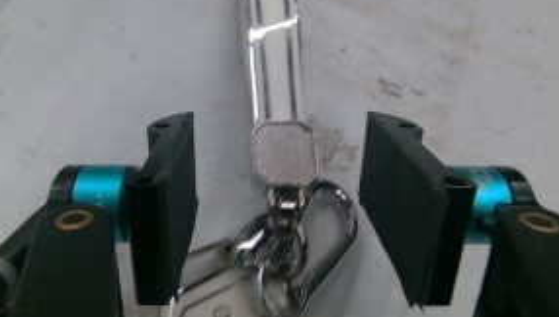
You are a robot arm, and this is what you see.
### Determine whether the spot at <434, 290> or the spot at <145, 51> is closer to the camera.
the spot at <434, 290>

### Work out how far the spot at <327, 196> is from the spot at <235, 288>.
0.04 metres

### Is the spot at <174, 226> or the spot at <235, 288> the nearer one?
the spot at <174, 226>

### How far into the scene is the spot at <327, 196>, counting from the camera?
0.13 metres

